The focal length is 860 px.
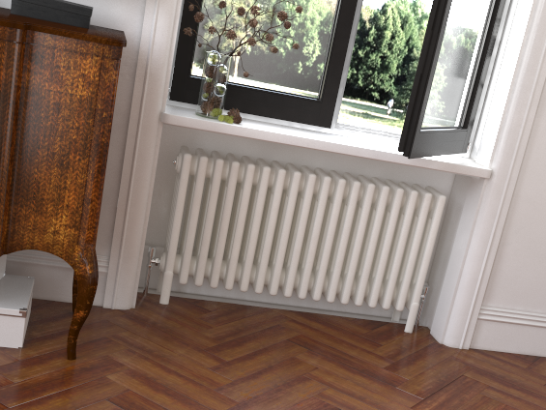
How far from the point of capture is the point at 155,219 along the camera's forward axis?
421 centimetres

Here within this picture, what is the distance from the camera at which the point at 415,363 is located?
3913 millimetres

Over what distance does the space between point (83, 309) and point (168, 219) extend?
3.63 ft

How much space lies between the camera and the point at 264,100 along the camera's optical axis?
4033 mm

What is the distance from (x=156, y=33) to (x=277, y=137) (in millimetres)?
672

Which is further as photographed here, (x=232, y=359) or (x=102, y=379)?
(x=232, y=359)

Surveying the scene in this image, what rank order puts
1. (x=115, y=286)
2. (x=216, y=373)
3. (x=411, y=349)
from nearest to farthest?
1. (x=216, y=373)
2. (x=115, y=286)
3. (x=411, y=349)

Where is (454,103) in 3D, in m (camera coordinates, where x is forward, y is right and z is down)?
(3.99, 0.84, -0.46)

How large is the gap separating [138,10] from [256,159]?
3.18 ft

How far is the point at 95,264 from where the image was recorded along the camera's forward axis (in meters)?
3.16

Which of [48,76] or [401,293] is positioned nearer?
[48,76]

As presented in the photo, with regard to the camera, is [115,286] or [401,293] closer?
[115,286]

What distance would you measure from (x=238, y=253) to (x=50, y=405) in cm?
139

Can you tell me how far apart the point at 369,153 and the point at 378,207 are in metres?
0.35

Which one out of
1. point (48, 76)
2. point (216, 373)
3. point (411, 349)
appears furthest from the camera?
point (411, 349)

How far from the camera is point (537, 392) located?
3.85 metres

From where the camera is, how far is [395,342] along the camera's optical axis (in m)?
4.13

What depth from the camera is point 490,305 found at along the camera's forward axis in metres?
4.23

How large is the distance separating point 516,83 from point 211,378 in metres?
1.94

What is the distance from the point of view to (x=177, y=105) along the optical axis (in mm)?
3982

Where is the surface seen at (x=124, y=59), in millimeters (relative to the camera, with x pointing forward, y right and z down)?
(3629, -614, -596)

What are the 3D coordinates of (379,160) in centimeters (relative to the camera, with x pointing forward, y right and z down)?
(412, 51, -21)

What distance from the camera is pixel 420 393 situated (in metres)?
3.58
